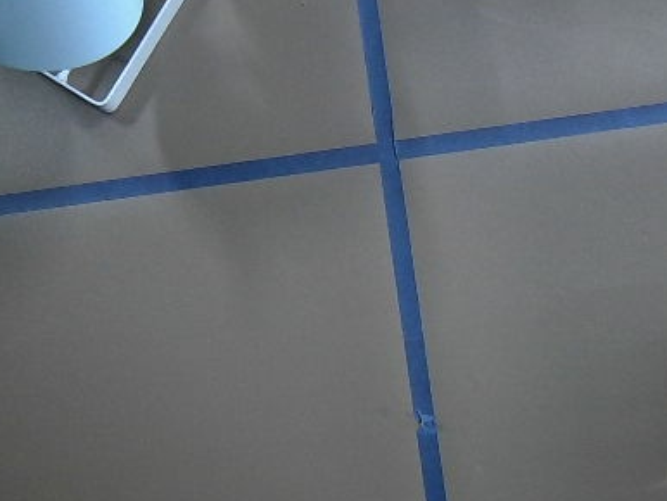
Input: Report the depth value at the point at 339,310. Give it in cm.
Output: 39.7
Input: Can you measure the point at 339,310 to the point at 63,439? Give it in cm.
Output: 15.1
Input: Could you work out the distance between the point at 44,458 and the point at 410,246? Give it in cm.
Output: 21.0
